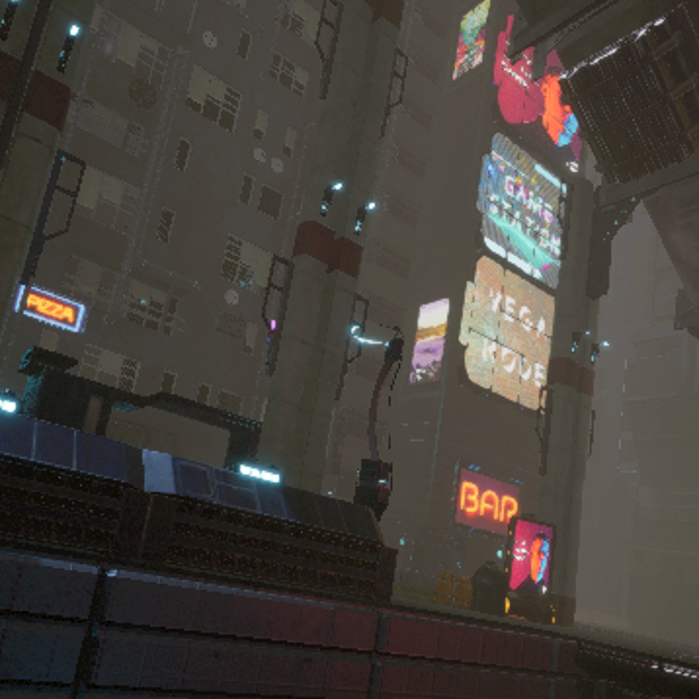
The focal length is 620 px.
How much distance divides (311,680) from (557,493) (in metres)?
16.0

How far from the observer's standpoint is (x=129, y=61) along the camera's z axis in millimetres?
23451

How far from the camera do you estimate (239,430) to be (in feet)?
53.2

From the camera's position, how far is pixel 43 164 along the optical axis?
541 inches

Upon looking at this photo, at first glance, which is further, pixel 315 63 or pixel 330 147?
pixel 315 63

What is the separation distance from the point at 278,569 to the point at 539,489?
15644mm

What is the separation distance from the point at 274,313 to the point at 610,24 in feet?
49.9

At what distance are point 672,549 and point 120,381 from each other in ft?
149

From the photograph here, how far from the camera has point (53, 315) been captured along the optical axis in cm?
1968

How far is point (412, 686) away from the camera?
1273 centimetres

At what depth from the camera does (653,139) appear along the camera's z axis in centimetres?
2430

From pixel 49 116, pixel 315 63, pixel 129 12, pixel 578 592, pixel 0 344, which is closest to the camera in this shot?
pixel 49 116

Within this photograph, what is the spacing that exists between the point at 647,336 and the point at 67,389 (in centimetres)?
5260

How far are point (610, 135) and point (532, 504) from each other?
700 inches

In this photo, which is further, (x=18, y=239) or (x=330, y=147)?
(x=330, y=147)

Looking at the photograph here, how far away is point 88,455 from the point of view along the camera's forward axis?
32.5ft

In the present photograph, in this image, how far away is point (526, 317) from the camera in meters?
35.2

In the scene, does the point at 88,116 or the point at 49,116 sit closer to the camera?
the point at 49,116

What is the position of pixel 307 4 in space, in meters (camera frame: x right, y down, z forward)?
(-2.18, -15.22, 29.97)

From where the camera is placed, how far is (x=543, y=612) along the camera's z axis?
2149 cm

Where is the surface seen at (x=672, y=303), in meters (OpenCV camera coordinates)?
(26.33, -3.33, 58.42)

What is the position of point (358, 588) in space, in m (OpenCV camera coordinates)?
(0.15, 5.09, 12.94)

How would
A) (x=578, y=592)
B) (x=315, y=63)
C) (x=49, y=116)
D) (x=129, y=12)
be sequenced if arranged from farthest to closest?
(x=578, y=592) → (x=315, y=63) → (x=129, y=12) → (x=49, y=116)
